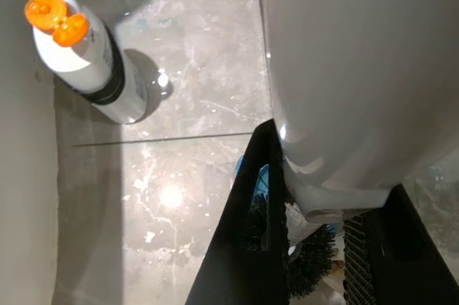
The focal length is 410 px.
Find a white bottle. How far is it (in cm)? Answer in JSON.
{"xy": [93, 54], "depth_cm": 35.6}
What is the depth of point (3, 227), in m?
0.424
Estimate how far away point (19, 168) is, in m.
0.458
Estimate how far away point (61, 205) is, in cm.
54.8
